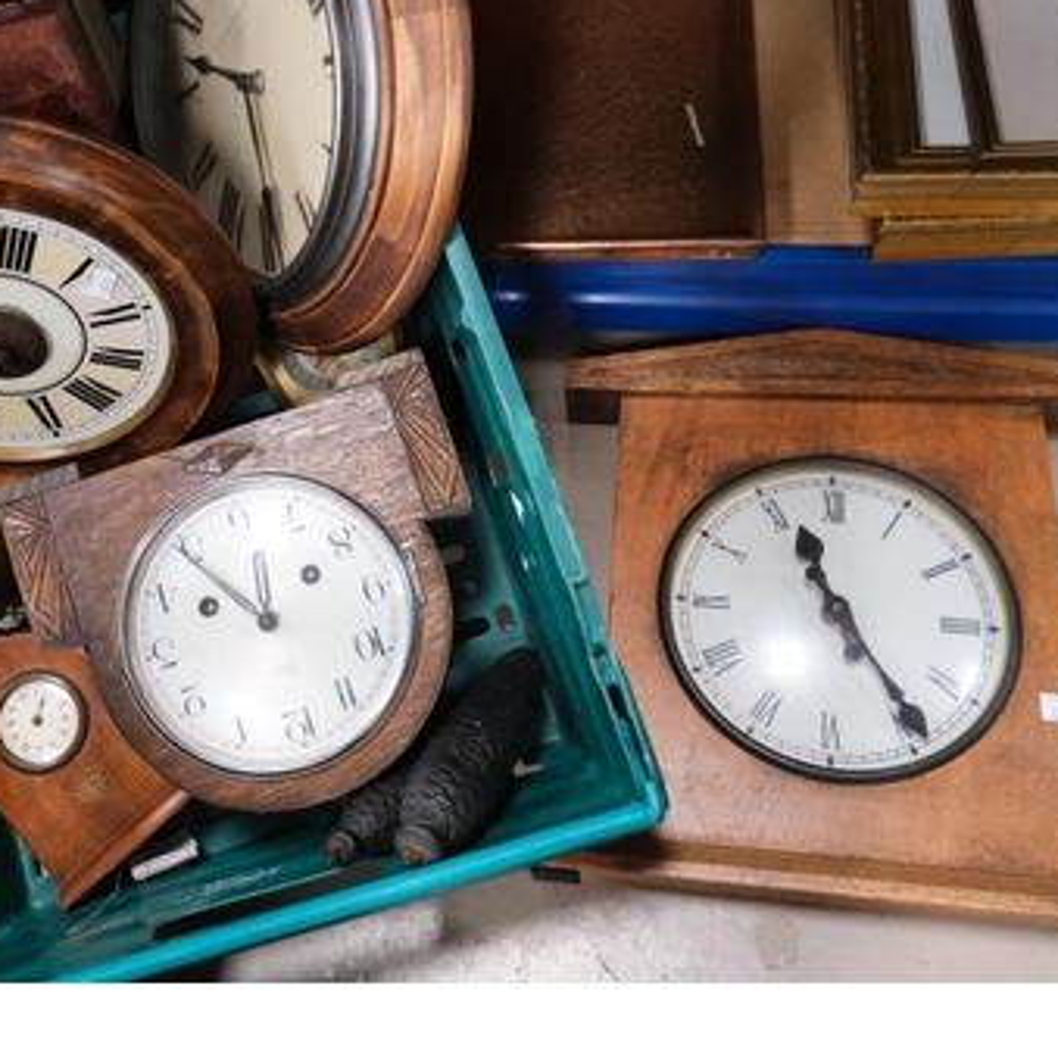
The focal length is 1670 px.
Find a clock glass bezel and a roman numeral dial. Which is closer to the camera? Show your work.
Clock glass bezel: at (344, 35), depth ≈ 76.8 cm
Roman numeral dial: at (841, 619), depth ≈ 93.4 cm
Compare the depths: 76.8 < 93.4
Answer: clock glass bezel
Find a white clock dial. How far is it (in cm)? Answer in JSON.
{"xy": [257, 63], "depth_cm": 84.3}
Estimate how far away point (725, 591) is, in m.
0.958
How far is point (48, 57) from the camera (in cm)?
74.2
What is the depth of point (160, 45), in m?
0.880
